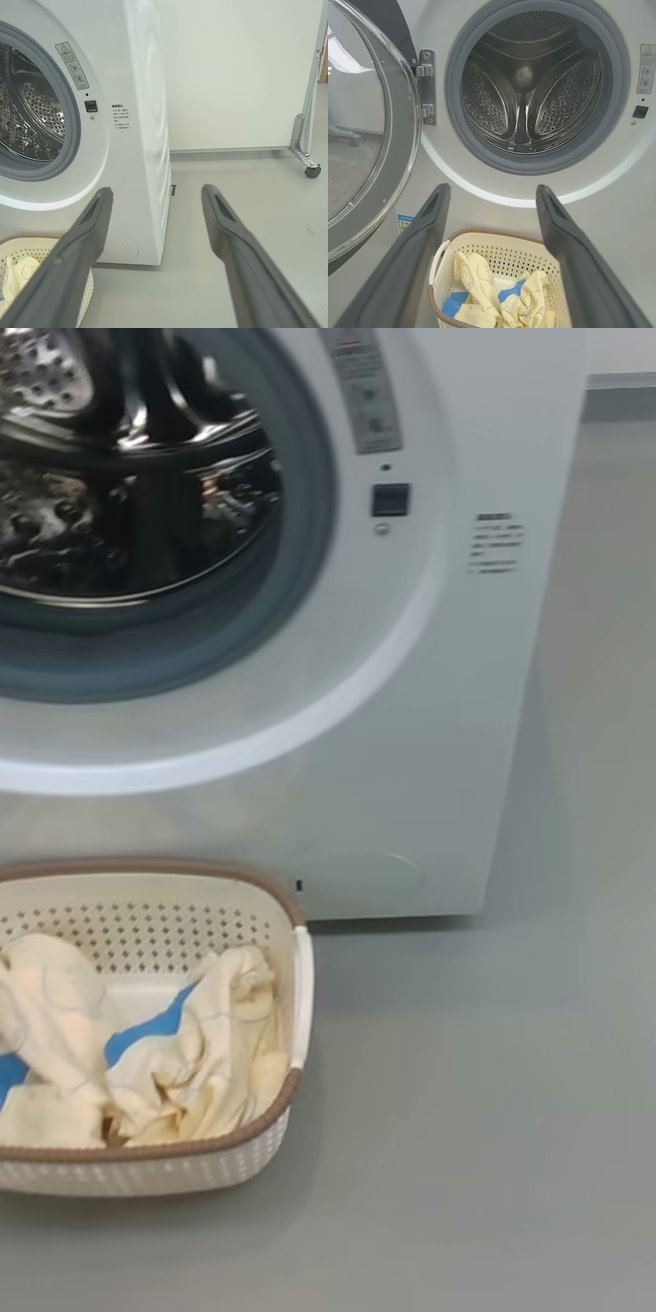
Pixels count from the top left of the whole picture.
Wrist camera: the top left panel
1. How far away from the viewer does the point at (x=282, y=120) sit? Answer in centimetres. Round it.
103 centimetres
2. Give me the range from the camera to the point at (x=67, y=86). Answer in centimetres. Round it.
41 centimetres
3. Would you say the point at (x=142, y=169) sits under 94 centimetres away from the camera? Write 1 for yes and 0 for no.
1
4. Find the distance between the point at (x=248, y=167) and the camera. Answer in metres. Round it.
1.08 metres
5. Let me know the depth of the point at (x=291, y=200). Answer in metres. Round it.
0.85 metres
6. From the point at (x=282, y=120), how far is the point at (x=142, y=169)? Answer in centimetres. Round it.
84 centimetres
